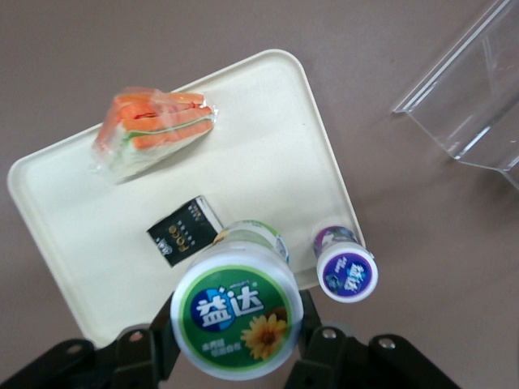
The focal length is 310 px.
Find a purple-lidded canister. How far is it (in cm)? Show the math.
Pixel: (346, 270)
Edges: (317, 268), (374, 259)
Size in pixels = sqrt((374 - 317)^2 + (268 - 259)^2) = 58 px
Actual size: about 5.2 cm
Depth = focal length * actual size / size in pixels = 310 * 5.2 / 58 = 27.8 cm
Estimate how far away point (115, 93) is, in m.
0.360
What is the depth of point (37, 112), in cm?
37.3
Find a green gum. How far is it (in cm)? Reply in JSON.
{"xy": [237, 309], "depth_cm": 12.7}
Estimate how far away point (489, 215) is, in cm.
34.9
